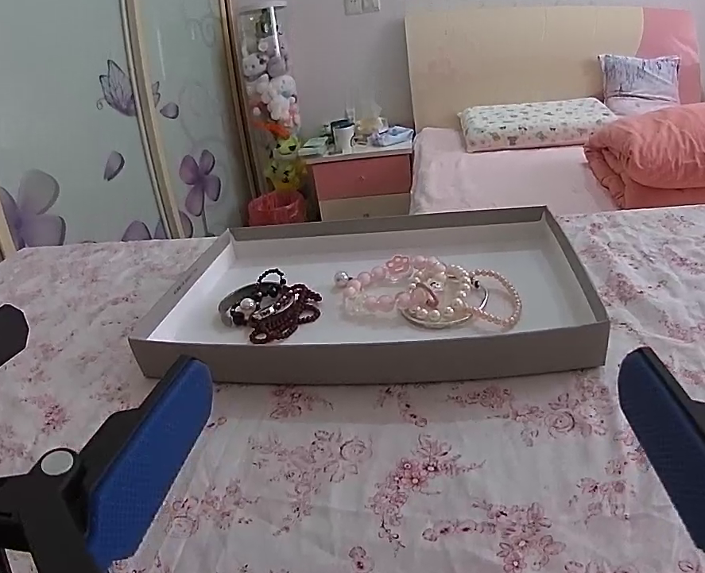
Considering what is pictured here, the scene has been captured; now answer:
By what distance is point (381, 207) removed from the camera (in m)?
2.142

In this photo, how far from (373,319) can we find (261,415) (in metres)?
0.121

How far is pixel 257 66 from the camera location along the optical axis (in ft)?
6.764

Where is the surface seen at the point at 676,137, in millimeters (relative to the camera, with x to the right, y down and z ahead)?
(828, -364, 1016)

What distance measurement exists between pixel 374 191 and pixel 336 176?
7.06 inches

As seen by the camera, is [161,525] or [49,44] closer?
[161,525]

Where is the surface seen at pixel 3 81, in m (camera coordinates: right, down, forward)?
(-0.909, -0.462, 0.929)

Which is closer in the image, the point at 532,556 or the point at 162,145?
the point at 532,556

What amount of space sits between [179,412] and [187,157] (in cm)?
194.7

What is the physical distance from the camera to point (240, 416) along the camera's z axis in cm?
29.7

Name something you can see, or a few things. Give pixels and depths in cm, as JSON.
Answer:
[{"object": "shallow grey tray", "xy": [369, 361], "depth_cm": 29.4}]

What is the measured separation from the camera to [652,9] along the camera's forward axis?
5.730 feet

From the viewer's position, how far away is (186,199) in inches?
73.11

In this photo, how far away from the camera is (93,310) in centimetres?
45.2

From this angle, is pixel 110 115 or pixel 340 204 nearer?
pixel 110 115

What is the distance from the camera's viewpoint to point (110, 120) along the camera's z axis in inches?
55.27

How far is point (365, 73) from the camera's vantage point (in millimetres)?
2204

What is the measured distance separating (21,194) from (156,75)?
79.7cm
